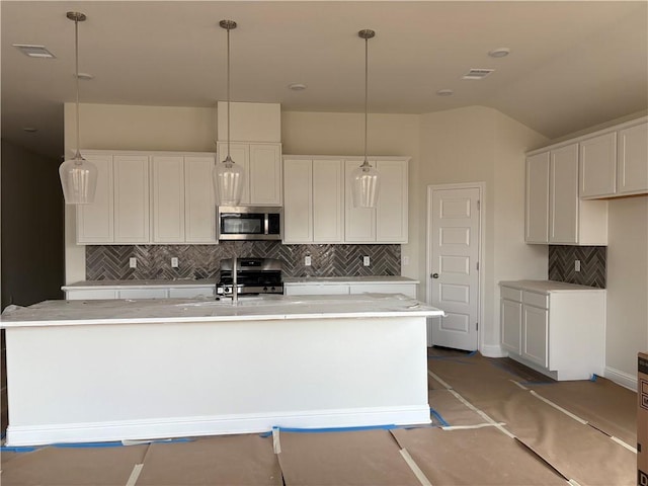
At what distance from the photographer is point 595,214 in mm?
4484

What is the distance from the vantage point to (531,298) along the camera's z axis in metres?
4.75

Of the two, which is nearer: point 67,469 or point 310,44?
point 67,469

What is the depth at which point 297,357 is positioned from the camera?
11.1ft

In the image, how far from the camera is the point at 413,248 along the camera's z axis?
19.5 feet

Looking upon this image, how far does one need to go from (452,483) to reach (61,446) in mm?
2510

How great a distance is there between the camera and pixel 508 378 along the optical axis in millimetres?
4566

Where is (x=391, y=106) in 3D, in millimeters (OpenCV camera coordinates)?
(799, -1615, 5555)

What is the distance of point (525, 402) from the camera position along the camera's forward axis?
3896 millimetres

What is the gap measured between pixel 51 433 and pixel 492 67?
4545 millimetres

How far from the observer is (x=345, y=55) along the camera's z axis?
13.0 feet

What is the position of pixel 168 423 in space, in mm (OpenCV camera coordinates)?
(-1079, 1255, 3252)

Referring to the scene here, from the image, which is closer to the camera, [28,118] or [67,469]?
[67,469]

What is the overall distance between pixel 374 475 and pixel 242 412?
1.06 meters

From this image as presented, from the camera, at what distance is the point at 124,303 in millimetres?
3572

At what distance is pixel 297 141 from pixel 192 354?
3.31 m

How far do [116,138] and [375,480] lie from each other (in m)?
4.69

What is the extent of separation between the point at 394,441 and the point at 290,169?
3.29 metres

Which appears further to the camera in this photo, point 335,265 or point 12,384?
point 335,265

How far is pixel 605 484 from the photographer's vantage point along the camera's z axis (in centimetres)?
266

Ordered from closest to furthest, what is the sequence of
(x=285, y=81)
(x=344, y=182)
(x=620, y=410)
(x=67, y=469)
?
(x=67, y=469)
(x=620, y=410)
(x=285, y=81)
(x=344, y=182)

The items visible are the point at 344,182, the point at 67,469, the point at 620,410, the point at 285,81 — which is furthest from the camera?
the point at 344,182

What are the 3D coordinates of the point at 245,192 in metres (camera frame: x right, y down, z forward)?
(-0.89, -0.57, 5.30)
